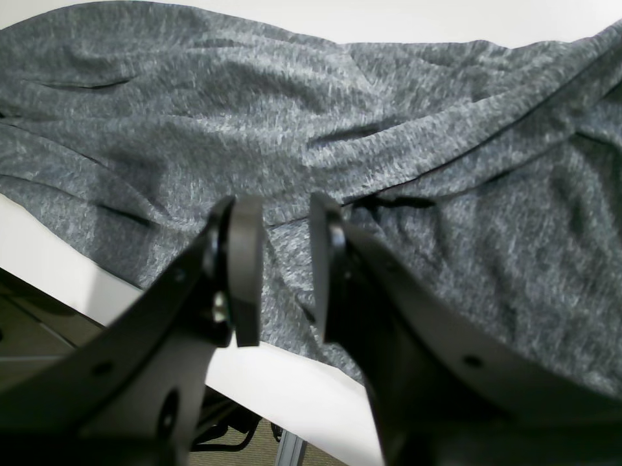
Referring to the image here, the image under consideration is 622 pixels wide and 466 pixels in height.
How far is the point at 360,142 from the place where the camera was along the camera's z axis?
19.9cm

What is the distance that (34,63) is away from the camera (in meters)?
0.323

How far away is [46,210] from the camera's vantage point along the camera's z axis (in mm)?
313

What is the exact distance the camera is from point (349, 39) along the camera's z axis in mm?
240

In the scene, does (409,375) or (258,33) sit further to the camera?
(258,33)

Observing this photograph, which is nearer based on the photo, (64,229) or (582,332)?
(582,332)

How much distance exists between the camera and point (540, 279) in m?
0.191

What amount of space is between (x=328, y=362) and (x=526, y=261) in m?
0.128

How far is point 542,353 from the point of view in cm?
18.8

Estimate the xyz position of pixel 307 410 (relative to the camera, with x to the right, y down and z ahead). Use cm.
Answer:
(-0.3, 11.6, 23.3)

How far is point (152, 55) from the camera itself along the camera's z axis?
0.272 m

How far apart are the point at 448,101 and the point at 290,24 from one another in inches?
5.05

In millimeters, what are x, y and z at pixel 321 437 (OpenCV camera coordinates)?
(6, 132, 229)

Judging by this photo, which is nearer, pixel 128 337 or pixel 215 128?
pixel 128 337

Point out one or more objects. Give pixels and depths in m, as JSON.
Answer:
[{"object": "T-shirt", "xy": [256, 116], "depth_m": 0.219}]

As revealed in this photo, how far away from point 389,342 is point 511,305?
5.99 inches

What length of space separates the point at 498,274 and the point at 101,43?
1.142ft

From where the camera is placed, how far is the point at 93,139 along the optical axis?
0.939 feet
